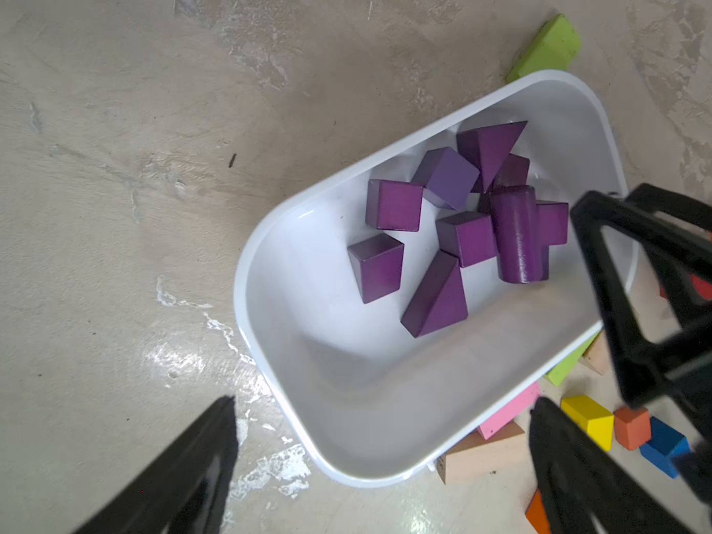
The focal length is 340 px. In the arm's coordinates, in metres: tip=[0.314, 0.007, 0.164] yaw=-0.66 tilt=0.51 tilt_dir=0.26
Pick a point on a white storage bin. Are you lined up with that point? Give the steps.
White storage bin: at (361, 397)
Spot straight below the gripper: (314, 282)
Offset right in the image ≈ 0.031 m
Offset up in the image ≈ -0.079 m
Image right, in the arm's axes = (cos(yaw), sin(yaw)) = (cos(-0.66), sin(-0.66)) = (0.790, -0.613)
Image up, in the arm's axes = (-sin(yaw), cos(yaw)) = (0.613, 0.790)
Move = offset right × image right + offset up × image up = 0.031 × (0.790, -0.613) + (-0.079) × (0.613, 0.790) = (-0.024, -0.081) m
Target = tip + move = (0.314, 0.007) + (-0.024, -0.081) = (0.290, -0.074) m
Distance to move = √((-0.024)² + (-0.081)²) = 0.084 m
Lined up (within 0.02 m)? 0.084 ≥ 0.02, so no
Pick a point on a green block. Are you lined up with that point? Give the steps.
Green block: at (546, 48)
Spot straight below the gripper: (314, 282)
Offset right in the image ≈ 0.169 m
Offset up in the image ≈ 0.156 m
Image right, in the arm's axes = (cos(yaw), sin(yaw)) = (cos(-0.66), sin(-0.66)) = (0.790, -0.613)
Image up, in the arm's axes = (-sin(yaw), cos(yaw)) = (0.613, 0.790)
Move = offset right × image right + offset up × image up = 0.169 × (0.790, -0.613) + 0.156 × (0.613, 0.790) = (0.229, 0.020) m
Target = tip + move = (0.314, 0.007) + (0.229, 0.020) = (0.543, 0.027) m
Distance to move = √(0.229² + 0.020²) = 0.230 m
Lined up (within 0.02 m)? 0.230 ≥ 0.02, so no
